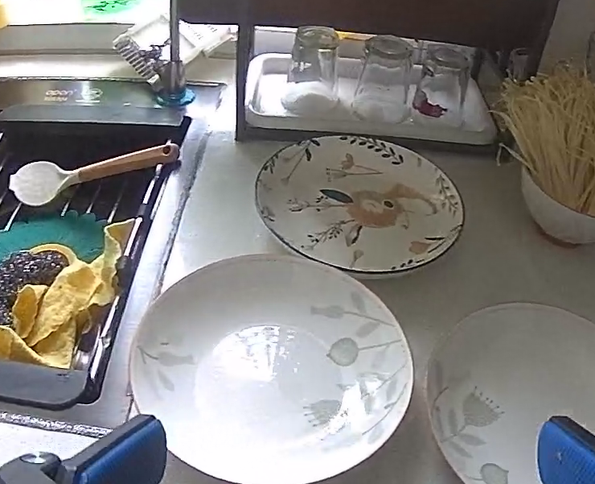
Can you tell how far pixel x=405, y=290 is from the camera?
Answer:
About 49.1 cm
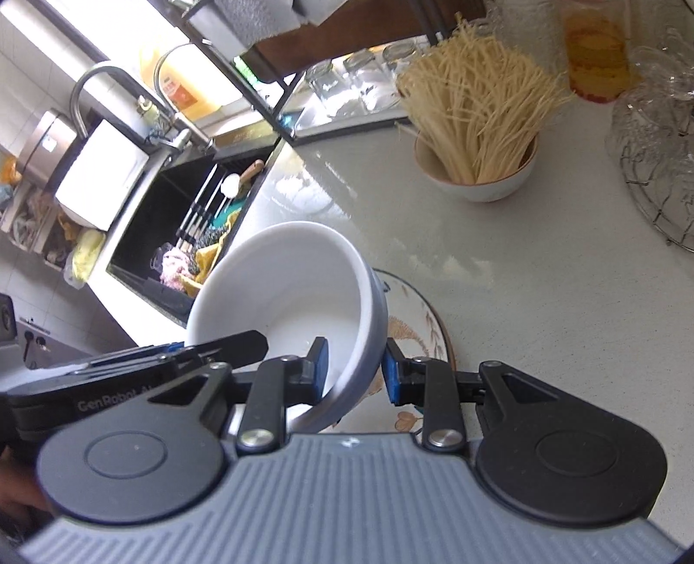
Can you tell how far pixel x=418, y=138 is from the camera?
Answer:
About 29.3 cm
